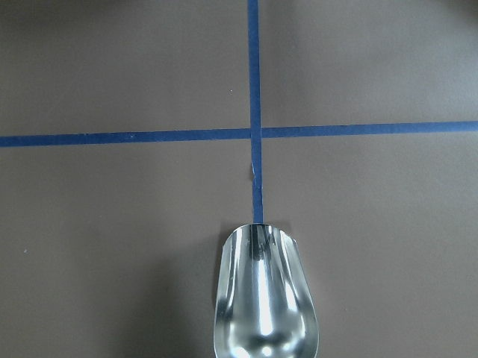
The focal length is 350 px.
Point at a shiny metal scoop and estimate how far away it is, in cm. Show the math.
Position in the image: (266, 318)
Edge pixels: (217, 290), (308, 290)
Apparent span = 308 − 217 = 91 px
Physical span ≈ 8.8 cm
Depth = focal length × physical span / apparent span = 350 × 8.8 / 91 = 33.8 cm
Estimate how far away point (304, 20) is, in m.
0.332
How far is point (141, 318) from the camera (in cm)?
34.3
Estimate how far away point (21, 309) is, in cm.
33.4
